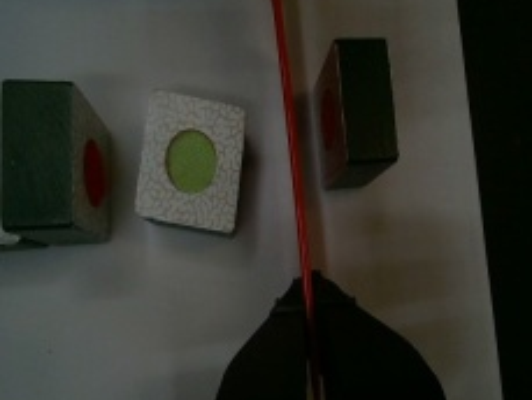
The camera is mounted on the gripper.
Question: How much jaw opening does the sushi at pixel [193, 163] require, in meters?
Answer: 0.031 m

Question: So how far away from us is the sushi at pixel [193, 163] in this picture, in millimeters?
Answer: 117 mm

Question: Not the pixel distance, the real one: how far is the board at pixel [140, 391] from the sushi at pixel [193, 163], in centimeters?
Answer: 6.8 cm

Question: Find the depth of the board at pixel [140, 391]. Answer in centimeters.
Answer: 13.4 cm

